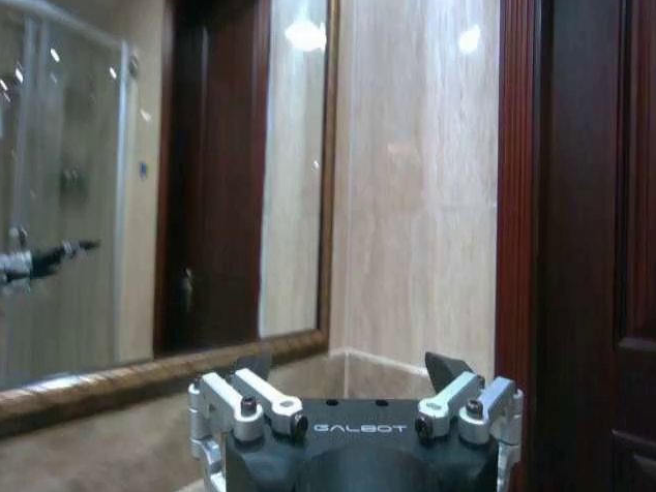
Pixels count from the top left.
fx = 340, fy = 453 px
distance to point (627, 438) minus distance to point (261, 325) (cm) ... -49.8
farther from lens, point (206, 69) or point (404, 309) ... point (206, 69)
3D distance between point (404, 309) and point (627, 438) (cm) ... 44.9
